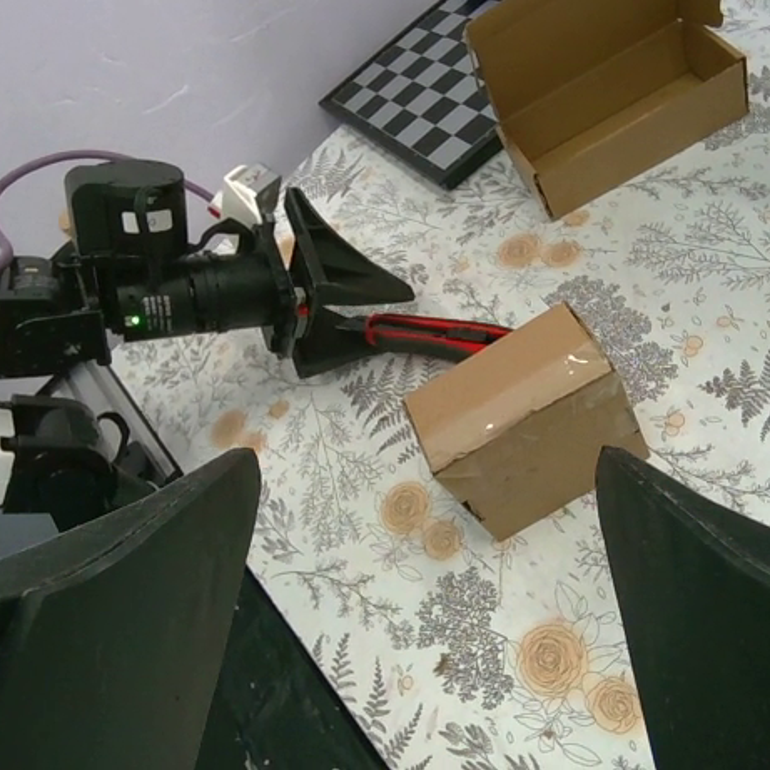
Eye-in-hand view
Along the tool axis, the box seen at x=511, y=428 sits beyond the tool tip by 12cm.
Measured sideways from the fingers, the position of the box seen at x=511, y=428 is 4cm right.
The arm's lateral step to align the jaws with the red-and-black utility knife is 1cm right.
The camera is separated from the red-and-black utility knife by 50cm.
